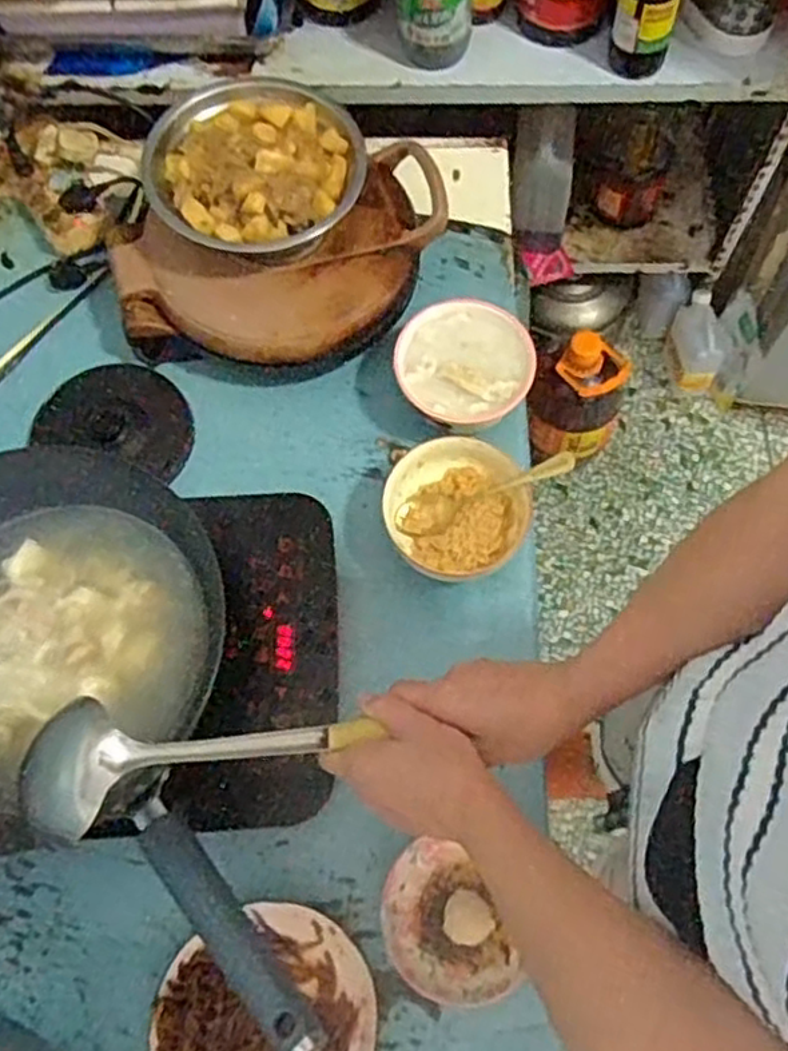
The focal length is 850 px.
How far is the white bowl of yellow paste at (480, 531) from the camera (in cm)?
81.9
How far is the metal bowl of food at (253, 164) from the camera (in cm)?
82.8
